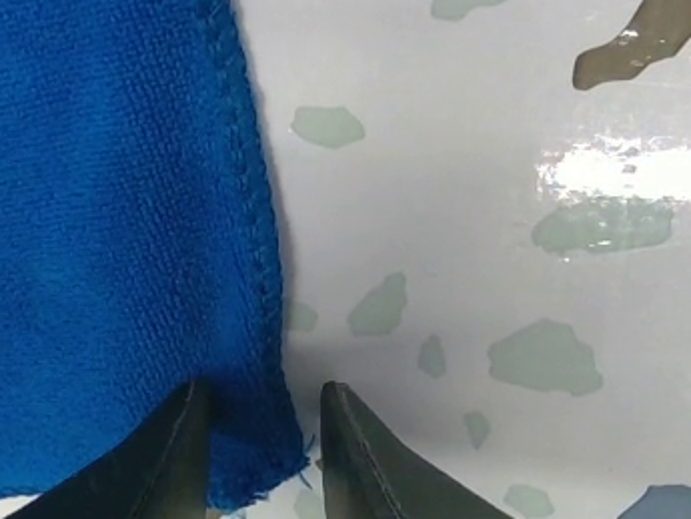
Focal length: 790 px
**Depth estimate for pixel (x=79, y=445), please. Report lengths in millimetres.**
158 millimetres

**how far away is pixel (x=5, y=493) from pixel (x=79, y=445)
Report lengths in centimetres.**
2.6 centimetres

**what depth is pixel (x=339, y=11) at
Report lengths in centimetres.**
12.3 centimetres

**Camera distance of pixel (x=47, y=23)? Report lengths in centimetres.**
12.6 centimetres

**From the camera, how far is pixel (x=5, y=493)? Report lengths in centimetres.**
16.7 centimetres

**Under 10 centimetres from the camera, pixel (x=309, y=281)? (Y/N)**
N

